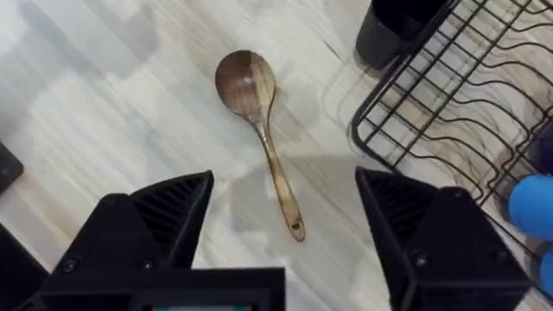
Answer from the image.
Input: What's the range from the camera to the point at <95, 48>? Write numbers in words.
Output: Three hundred ninety-four millimetres.
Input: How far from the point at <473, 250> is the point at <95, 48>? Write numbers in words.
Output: Four hundred forty-two millimetres.
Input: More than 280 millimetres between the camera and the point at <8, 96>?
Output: Yes.
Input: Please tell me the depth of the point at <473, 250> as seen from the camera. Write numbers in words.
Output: One hundred twenty-five millimetres.
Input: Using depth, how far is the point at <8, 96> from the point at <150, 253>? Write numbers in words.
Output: Four hundred nine millimetres.
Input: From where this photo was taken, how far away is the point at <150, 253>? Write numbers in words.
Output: One hundred twenty-seven millimetres.
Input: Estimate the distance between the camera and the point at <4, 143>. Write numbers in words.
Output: Three hundred ninety-five millimetres.
